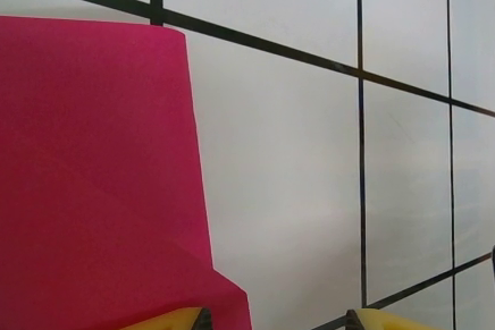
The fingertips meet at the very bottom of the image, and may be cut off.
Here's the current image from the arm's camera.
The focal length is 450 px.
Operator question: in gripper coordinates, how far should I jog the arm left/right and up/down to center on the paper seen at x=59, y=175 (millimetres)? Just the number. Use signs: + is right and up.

(-44, 31)

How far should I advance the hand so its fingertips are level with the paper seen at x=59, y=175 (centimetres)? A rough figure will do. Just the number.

1

